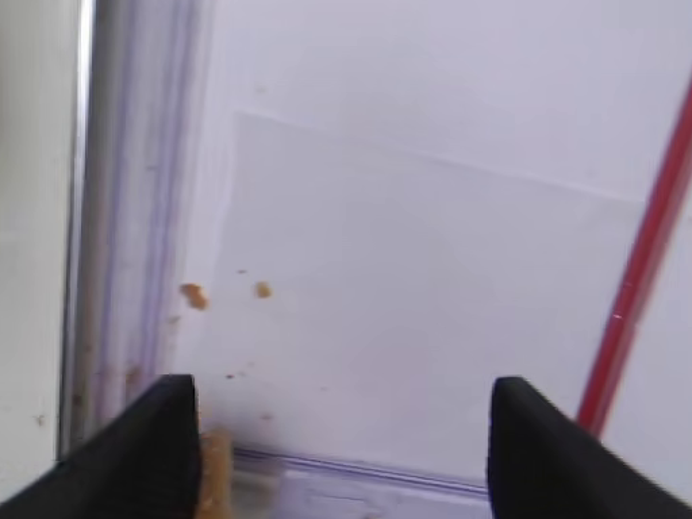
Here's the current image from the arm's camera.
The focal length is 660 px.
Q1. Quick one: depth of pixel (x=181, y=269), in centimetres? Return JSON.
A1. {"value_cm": 23.2}

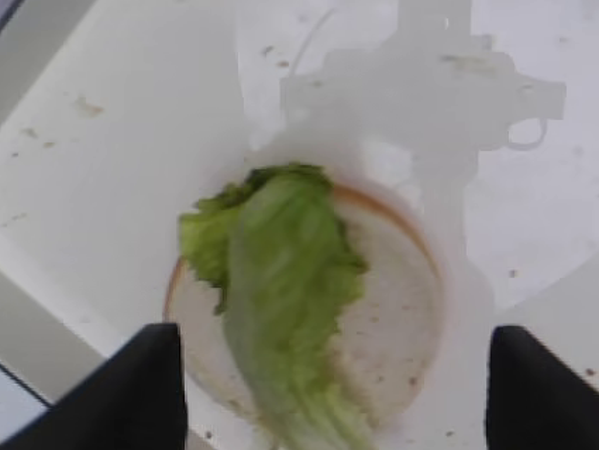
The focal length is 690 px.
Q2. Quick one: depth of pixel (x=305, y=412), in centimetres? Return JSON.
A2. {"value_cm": 22.4}

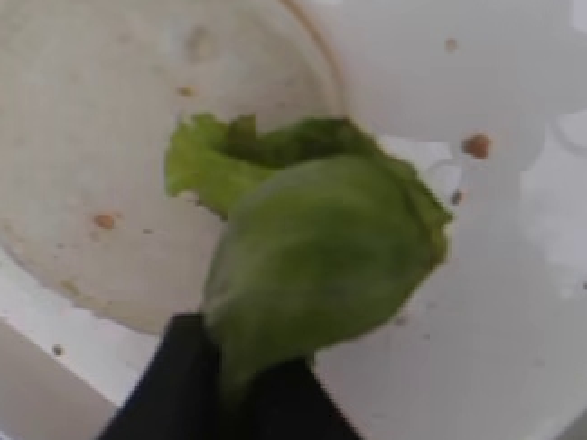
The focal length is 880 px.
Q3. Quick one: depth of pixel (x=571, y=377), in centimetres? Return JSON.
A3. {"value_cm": 20.8}

